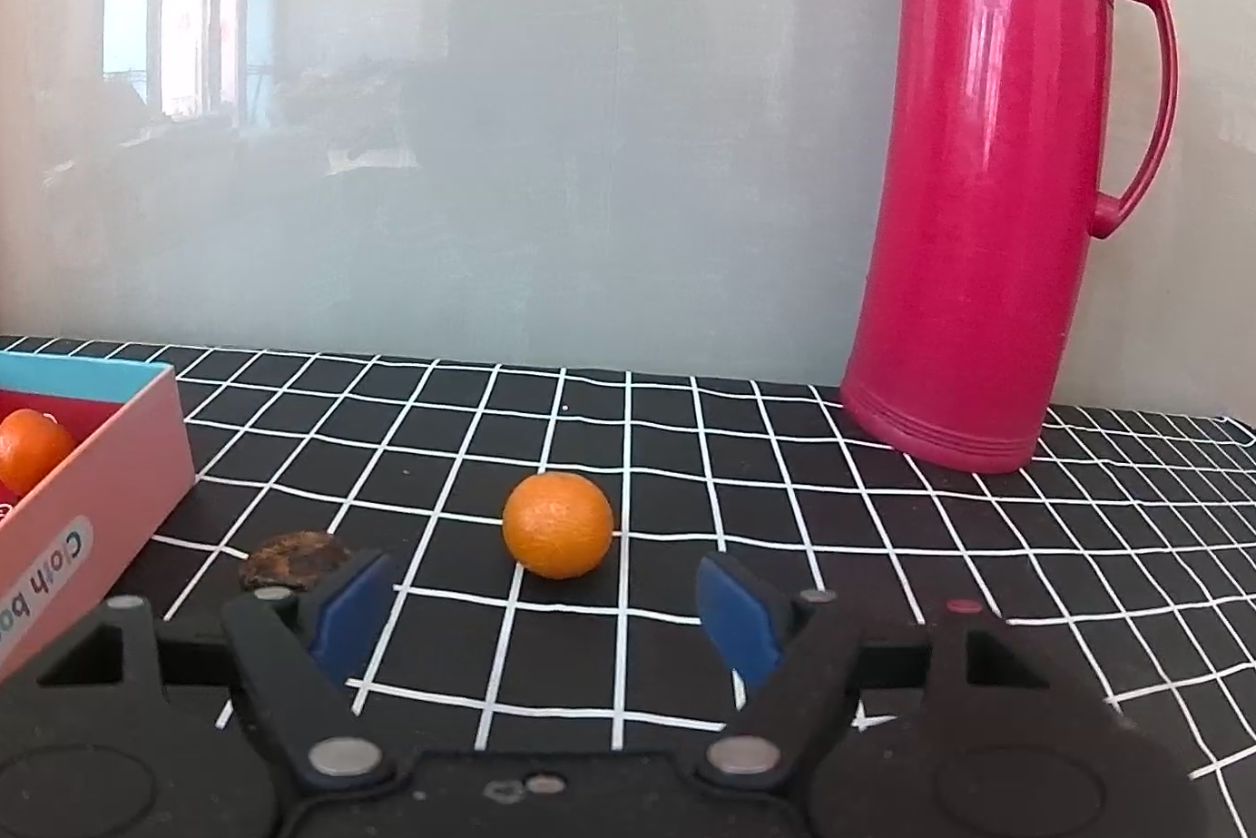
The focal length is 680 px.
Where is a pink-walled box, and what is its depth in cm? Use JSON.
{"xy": [55, 557], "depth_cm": 17.7}
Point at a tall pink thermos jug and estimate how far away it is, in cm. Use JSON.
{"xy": [994, 204], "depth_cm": 27.7}
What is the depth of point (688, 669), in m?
0.20
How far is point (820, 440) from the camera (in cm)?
34.7
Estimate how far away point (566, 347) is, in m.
0.45
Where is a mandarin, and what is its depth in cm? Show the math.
Position in the image: (554, 516)
Opposite edges: (502, 525), (613, 525)
Size in the image = 613 - 502 = 111 px
Actual size: about 3.9 cm
Distance from the camera = focal length * actual size / size in the image = 680 * 3.9 / 111 = 23.9 cm
